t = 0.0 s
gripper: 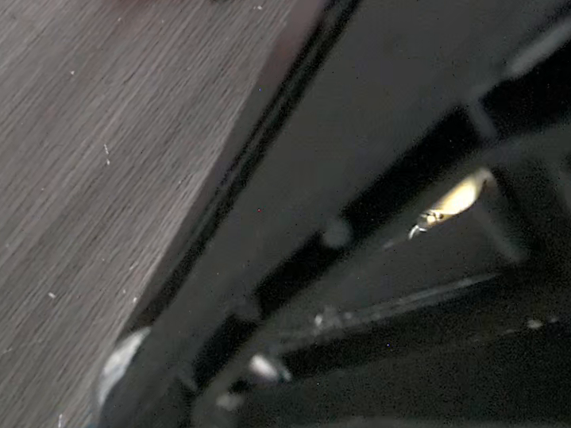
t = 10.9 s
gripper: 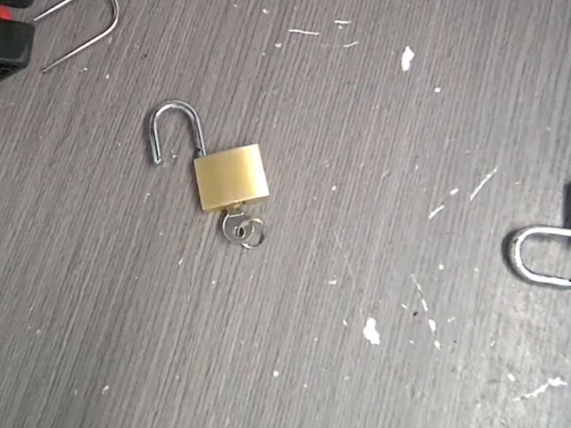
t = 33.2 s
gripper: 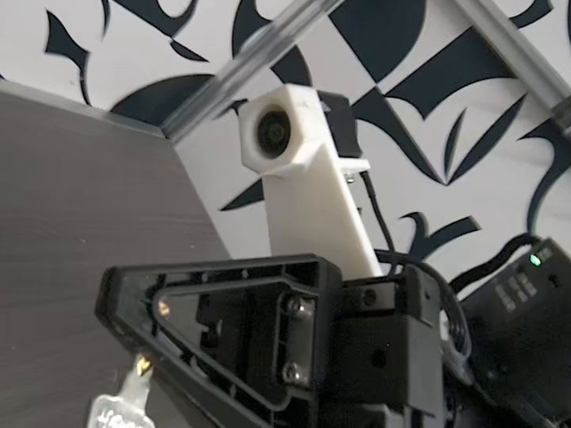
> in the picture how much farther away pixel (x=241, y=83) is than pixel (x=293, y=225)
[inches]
24.4
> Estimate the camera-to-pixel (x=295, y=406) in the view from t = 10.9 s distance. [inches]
10.4
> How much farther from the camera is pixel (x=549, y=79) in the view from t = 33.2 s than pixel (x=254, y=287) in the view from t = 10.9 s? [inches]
16.4
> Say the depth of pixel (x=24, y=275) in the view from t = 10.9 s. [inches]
10.4
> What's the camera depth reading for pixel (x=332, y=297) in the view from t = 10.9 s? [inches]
10.9
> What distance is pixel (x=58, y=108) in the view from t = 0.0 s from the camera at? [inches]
8.7
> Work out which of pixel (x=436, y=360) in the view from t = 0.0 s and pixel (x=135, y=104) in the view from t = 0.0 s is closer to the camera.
pixel (x=436, y=360) in the view from t = 0.0 s
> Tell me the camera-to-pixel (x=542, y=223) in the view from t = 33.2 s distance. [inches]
27.9
